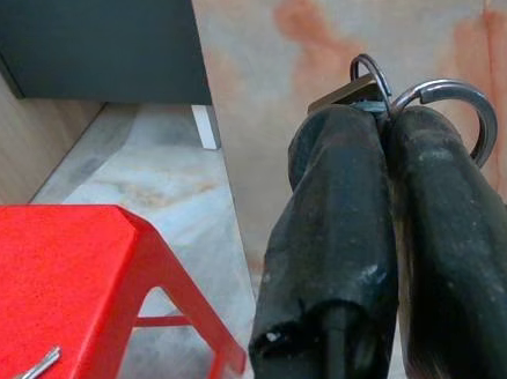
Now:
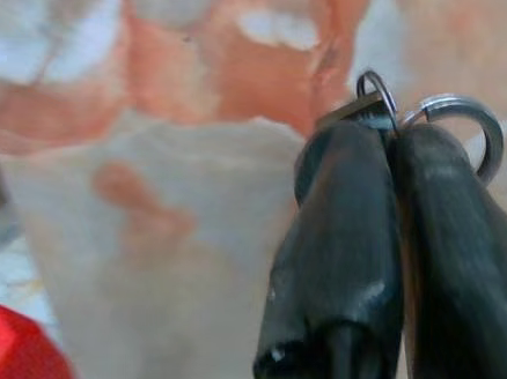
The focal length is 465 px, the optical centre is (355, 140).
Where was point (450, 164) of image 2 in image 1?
on the gripper
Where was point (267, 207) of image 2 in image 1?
[435, 35]
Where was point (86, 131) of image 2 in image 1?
out of view
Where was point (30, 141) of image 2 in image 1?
out of view
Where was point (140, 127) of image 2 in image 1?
out of view
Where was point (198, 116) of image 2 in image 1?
out of view
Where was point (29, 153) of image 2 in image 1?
out of view
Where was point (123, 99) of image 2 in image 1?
out of view
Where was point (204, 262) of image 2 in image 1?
hidden
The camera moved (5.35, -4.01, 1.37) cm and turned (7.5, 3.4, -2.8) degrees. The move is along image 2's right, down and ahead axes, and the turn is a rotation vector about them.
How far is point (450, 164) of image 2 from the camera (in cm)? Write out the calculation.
In image 1: it moves with the camera, so can't triangulate
Estimated depth ≈ 7.4 cm
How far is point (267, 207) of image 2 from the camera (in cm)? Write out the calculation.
In image 1: (435, 35)
Lens distortion: small
Corrected for the turn = (435, 35) rotated by (-7.5, -3.4, 2.8) degrees = (409, 101)
Disparity in x = 409 − 267 = 142 px
Pixels from centre = 409 − 355 = 54 px
Depth = (focal length × move right − pixels from centre × move ahead) ÷ disparity = (465 × 5.35 − 54 × 1.37) ÷ 142 = (2487.75 − 73.98) ÷ 142 = 2413.77 ÷ 142 = 17.0 cm
